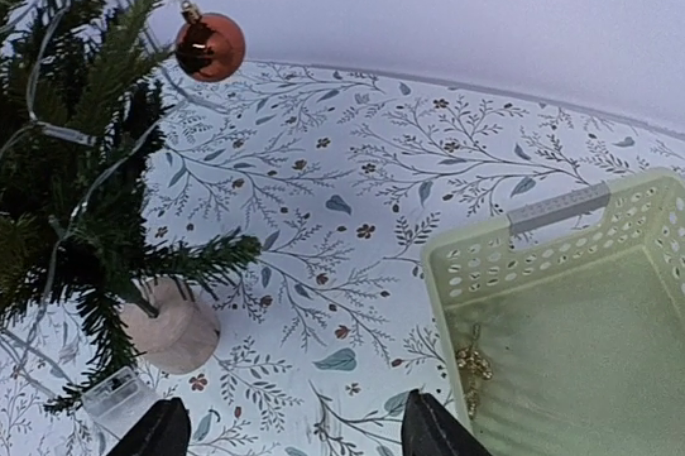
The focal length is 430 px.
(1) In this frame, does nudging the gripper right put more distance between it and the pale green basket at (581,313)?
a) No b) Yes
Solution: a
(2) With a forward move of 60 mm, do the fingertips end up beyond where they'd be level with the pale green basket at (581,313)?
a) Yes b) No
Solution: b
